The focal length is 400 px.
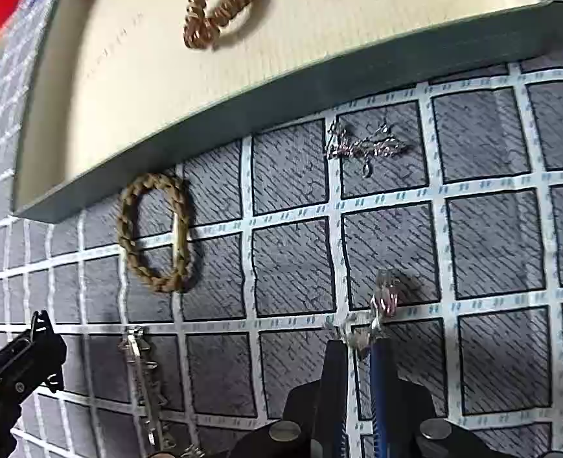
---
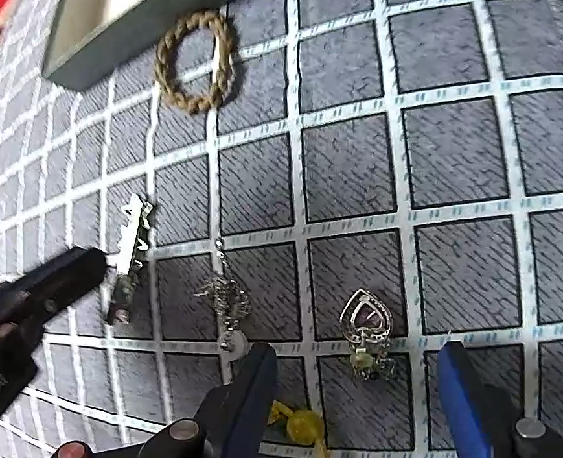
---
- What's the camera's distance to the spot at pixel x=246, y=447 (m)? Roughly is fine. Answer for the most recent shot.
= 0.08
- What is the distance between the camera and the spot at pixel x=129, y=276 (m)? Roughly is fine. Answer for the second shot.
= 0.19
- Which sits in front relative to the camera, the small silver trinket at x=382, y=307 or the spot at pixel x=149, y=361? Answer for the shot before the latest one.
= small silver trinket at x=382, y=307
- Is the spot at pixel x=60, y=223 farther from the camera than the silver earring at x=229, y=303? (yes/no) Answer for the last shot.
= Yes.
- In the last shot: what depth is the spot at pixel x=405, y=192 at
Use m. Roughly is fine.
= 0.13
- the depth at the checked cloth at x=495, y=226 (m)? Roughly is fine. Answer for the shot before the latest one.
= 0.13
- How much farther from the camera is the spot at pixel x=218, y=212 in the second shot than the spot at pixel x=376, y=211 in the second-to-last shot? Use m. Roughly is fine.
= 0.02
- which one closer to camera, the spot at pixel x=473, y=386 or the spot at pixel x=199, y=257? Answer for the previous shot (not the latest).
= spot at pixel x=473, y=386
